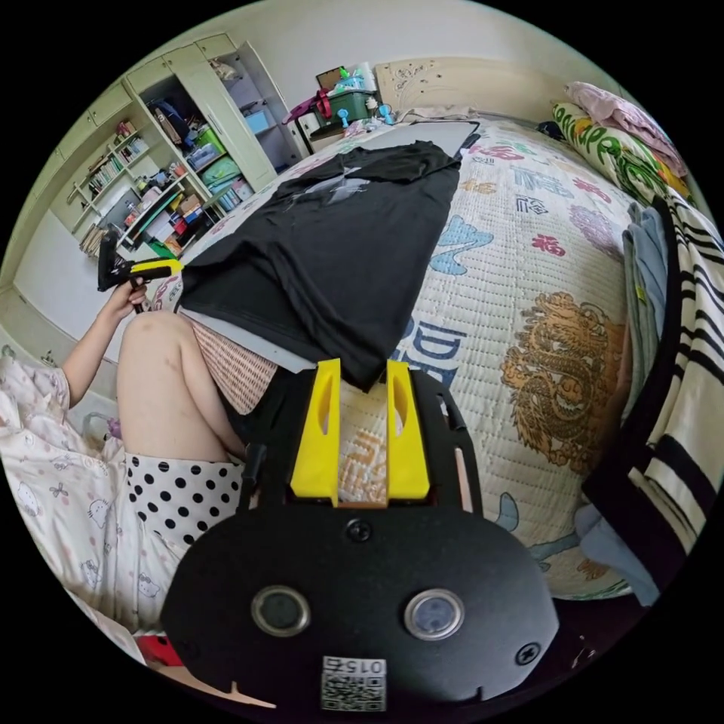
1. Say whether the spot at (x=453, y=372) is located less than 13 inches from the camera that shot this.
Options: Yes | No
Yes
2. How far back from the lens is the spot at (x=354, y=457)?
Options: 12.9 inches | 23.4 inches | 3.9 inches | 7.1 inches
7.1 inches
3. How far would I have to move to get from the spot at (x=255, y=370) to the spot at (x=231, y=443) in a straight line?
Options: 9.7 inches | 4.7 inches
9.7 inches
